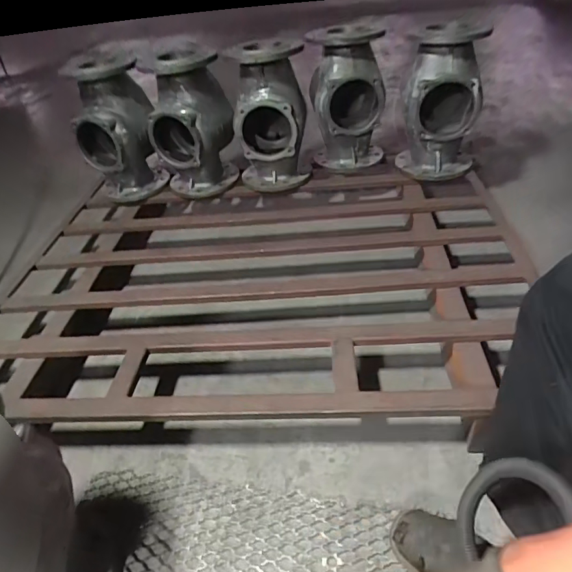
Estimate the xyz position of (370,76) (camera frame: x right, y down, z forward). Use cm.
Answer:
(21.6, -53.9, 119.1)

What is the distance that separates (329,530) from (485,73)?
7.199 feet

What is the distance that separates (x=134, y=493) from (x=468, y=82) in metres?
1.240

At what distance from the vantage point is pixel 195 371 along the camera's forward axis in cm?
103.6

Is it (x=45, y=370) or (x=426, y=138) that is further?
(x=426, y=138)

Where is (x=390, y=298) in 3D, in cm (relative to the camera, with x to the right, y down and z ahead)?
(24.8, 3.0, 109.4)

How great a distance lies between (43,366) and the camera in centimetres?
96.8

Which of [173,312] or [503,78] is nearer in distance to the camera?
[173,312]

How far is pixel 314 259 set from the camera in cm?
124.6

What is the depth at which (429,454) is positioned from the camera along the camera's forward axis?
799 millimetres

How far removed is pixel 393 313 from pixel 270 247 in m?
0.339

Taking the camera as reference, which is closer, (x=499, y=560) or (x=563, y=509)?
(x=499, y=560)

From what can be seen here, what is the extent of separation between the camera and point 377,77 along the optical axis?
1.261 metres

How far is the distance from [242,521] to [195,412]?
18.8 centimetres

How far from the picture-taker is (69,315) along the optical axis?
1.143m

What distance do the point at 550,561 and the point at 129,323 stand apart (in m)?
1.039

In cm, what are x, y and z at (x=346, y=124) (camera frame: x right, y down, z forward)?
(17.7, -47.4, 136.1)

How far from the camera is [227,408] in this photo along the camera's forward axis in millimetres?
760

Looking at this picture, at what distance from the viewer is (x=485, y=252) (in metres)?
1.192

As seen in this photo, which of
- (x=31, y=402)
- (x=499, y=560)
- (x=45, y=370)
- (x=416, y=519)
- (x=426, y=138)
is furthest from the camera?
(x=426, y=138)

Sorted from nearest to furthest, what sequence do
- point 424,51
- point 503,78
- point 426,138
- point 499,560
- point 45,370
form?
point 499,560
point 45,370
point 424,51
point 426,138
point 503,78

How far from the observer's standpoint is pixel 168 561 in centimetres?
71.4

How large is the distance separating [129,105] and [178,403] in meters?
0.890
